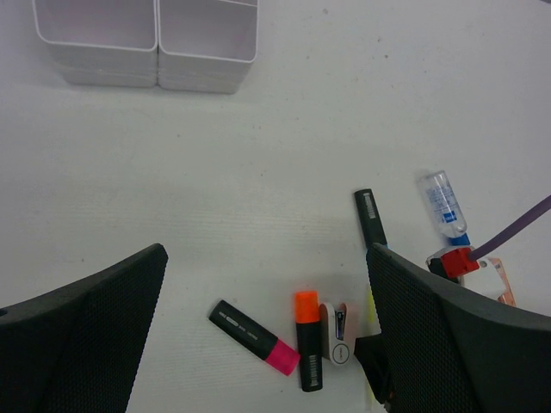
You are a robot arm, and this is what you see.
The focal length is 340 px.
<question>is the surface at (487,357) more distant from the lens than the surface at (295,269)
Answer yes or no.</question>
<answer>No</answer>
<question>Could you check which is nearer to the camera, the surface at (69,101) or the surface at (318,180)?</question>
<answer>surface at (69,101)</answer>
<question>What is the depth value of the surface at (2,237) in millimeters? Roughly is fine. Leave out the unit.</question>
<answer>301</answer>
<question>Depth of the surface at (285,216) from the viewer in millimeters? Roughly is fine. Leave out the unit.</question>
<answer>394</answer>
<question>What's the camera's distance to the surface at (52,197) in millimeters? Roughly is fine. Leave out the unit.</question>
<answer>319</answer>
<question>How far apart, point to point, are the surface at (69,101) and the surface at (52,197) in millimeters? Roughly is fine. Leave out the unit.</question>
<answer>101</answer>
